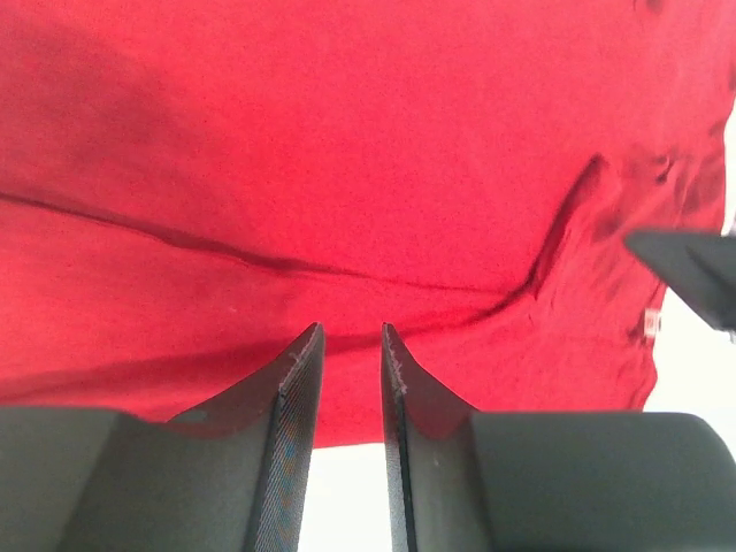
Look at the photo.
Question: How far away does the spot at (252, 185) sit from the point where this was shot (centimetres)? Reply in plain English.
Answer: From the viewpoint of this photo, the spot at (252, 185) is 20.1 centimetres away.

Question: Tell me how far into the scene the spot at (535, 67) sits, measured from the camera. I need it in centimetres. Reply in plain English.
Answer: Relative to the camera, the spot at (535, 67) sits at a depth of 27.6 centimetres.

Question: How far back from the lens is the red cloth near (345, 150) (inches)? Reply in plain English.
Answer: The red cloth near (345, 150) sits 8.7 inches from the camera.

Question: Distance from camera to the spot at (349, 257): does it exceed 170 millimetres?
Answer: Yep

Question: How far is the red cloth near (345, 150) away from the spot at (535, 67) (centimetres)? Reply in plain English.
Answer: The segment joining the red cloth near (345, 150) and the spot at (535, 67) has a length of 14.4 centimetres.

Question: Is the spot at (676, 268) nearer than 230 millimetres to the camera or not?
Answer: Nope

